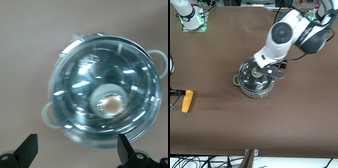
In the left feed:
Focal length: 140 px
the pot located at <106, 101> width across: 26.9 centimetres
